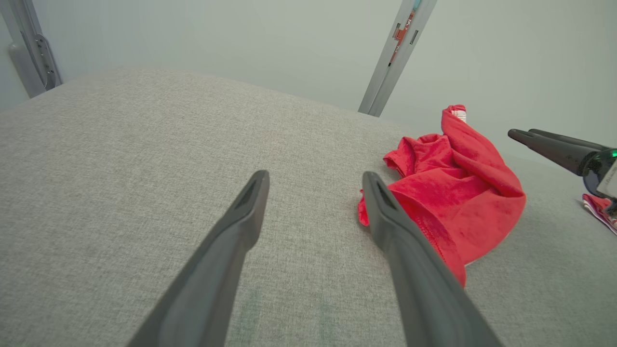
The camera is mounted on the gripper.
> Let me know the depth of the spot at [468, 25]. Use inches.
22.9
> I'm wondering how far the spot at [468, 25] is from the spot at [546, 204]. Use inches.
19.1
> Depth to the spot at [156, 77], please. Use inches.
13.7
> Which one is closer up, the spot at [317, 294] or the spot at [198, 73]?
spot at [317, 294]
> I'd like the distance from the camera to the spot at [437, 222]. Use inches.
7.4
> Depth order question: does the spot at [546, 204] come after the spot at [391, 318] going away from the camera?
yes
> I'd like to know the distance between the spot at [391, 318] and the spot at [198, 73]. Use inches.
16.9
